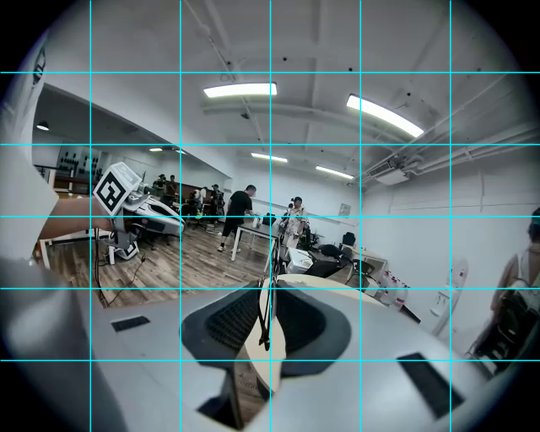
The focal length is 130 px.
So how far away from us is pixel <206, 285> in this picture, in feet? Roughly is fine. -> 5 ft from the camera.
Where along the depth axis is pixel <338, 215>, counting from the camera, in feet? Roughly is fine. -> Roughly 15 ft from the viewpoint.
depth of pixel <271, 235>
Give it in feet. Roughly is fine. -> 7 ft from the camera.
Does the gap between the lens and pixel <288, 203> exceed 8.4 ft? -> Yep
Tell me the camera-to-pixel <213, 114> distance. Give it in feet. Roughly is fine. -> Estimated at 9 ft.
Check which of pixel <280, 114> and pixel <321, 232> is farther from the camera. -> Pixel <321, 232> is further away.
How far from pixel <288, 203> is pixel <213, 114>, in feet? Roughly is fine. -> 13 ft or so.
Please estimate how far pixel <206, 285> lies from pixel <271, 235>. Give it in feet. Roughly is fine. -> Estimated: 4 ft.
